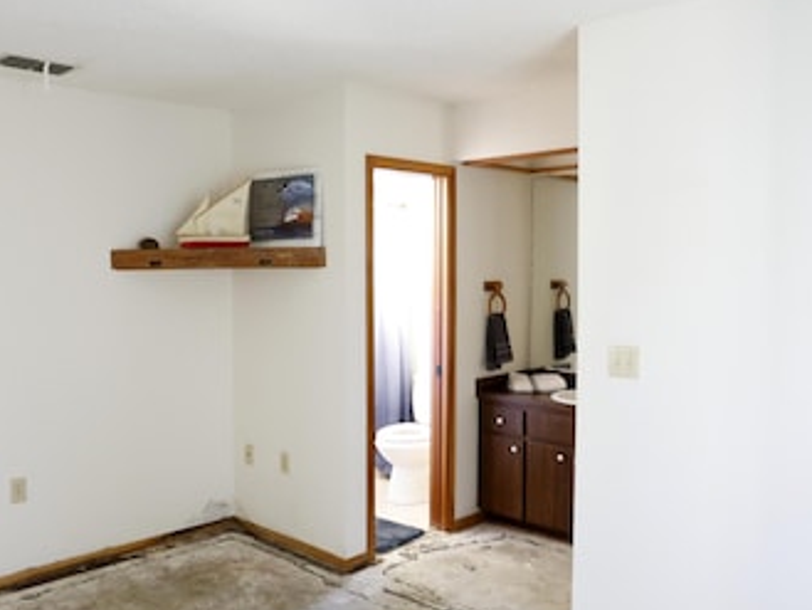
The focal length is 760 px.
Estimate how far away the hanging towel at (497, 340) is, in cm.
434.8
